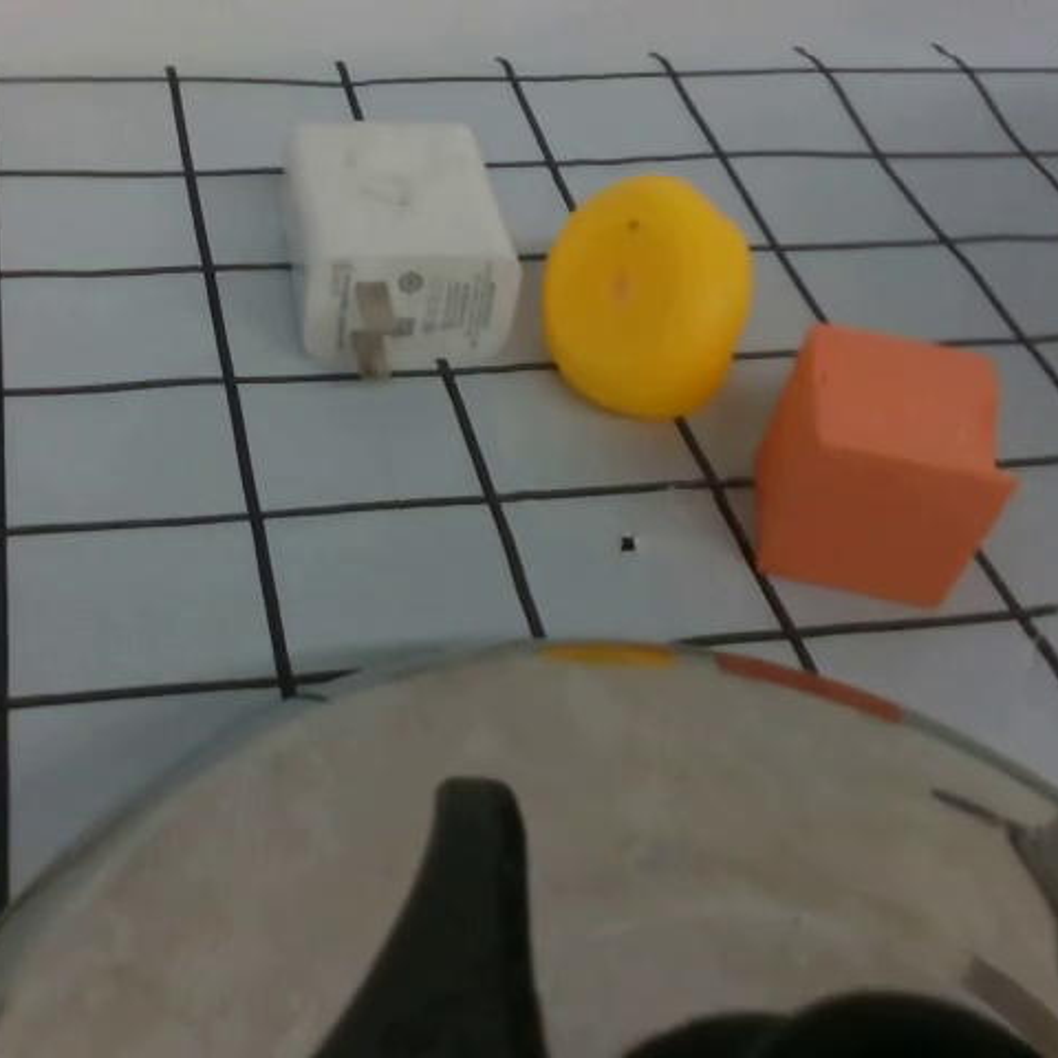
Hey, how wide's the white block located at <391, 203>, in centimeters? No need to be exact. 5 centimeters.
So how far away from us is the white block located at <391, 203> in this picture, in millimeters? 291 millimeters.
